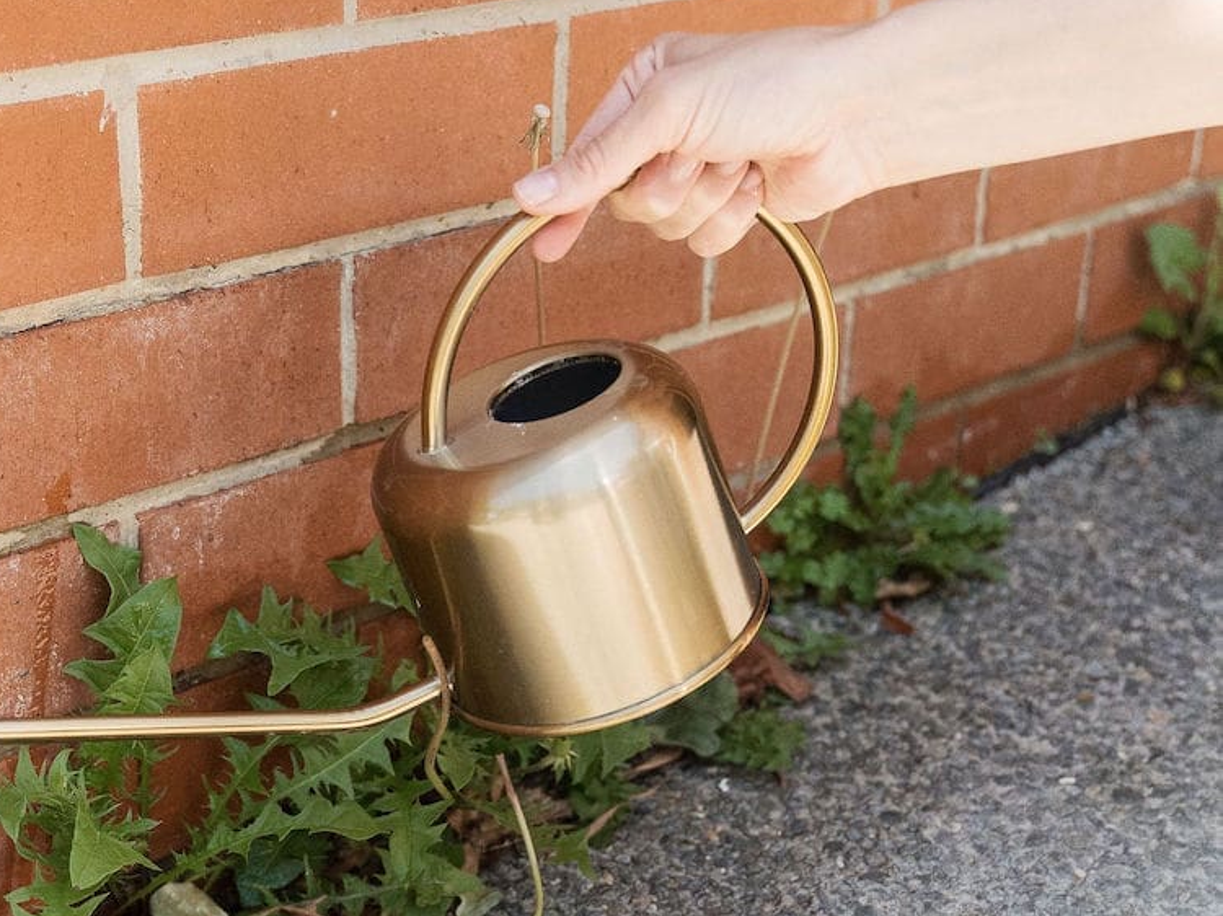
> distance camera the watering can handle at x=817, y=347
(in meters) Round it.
1.21 meters
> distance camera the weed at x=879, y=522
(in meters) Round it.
1.61 meters
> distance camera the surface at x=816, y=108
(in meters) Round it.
1.19 meters
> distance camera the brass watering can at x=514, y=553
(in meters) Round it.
1.15 meters
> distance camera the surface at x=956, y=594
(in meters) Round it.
1.60 meters
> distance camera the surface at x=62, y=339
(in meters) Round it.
1.22 meters
